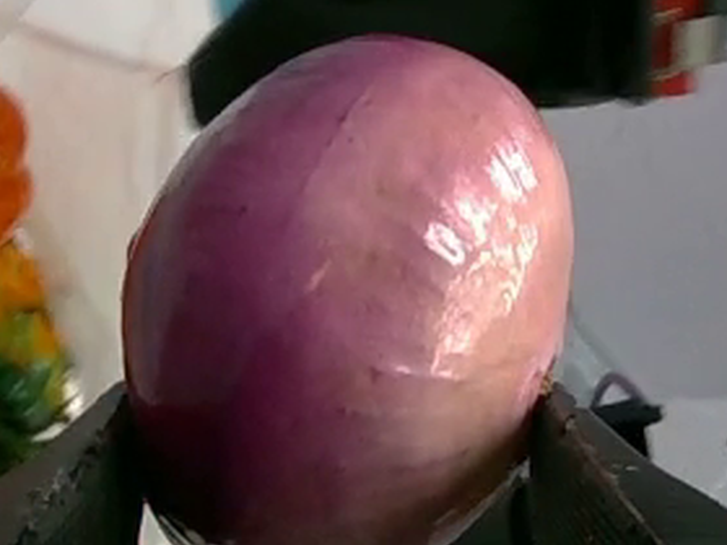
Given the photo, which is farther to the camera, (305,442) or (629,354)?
(629,354)

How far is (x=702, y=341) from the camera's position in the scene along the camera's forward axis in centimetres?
79.8

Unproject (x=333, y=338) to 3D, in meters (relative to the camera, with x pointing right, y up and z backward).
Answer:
(-0.003, -0.007, -0.106)

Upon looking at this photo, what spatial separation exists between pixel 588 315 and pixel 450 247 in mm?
722

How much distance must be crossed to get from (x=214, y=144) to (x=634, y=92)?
3.89 inches

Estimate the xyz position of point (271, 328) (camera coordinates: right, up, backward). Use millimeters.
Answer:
(-10, -6, -106)

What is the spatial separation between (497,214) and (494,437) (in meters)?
0.027

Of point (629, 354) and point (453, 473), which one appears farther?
point (629, 354)

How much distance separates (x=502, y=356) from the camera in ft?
0.388

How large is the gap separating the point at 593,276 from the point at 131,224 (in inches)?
16.20

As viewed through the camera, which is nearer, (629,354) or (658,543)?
(658,543)

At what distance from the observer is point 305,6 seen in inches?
7.36

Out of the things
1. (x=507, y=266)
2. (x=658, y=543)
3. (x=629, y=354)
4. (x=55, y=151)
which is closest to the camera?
(x=658, y=543)

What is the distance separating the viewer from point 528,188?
12.1cm

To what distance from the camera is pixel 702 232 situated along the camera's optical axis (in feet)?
2.445

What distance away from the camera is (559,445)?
124 millimetres

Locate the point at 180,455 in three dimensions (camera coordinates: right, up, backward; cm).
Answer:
(-2.1, -2.1, -11.4)

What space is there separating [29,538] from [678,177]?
2.269 ft

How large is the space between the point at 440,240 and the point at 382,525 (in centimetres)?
3.3

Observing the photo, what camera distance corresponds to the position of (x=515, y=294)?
119mm

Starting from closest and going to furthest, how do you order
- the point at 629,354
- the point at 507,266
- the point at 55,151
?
the point at 507,266
the point at 55,151
the point at 629,354

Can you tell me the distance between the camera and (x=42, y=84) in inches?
19.90

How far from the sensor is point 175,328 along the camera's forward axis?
11.1cm
